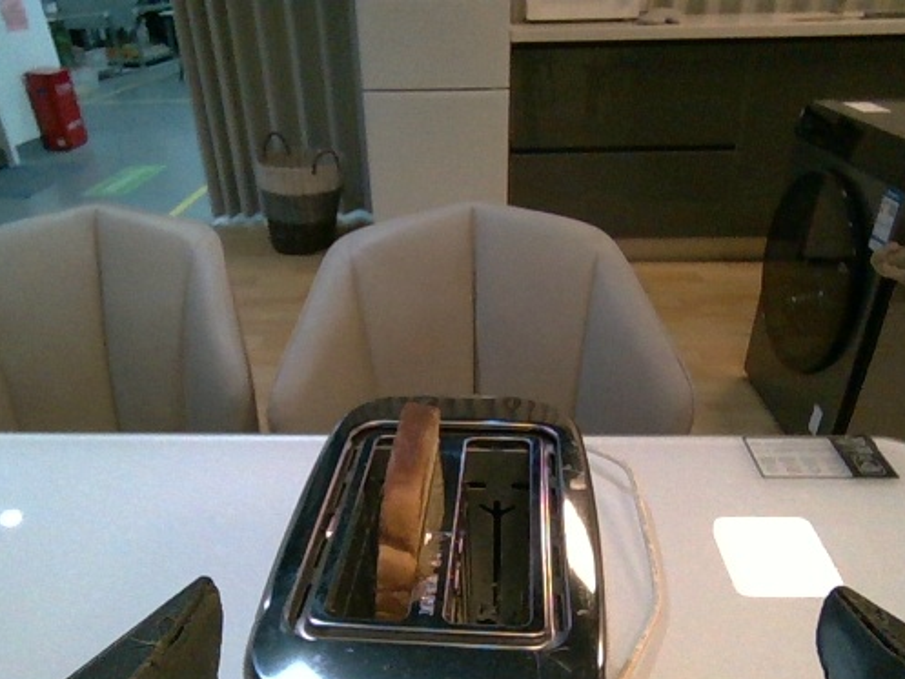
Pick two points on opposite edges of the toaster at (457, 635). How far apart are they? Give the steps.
Actual size ≈ 14.8 cm
Edges: (252, 635), (605, 635)
Apparent size = 605 − 252 = 353 px
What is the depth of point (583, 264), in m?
0.89
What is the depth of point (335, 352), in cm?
85.6
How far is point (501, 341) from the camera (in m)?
0.92
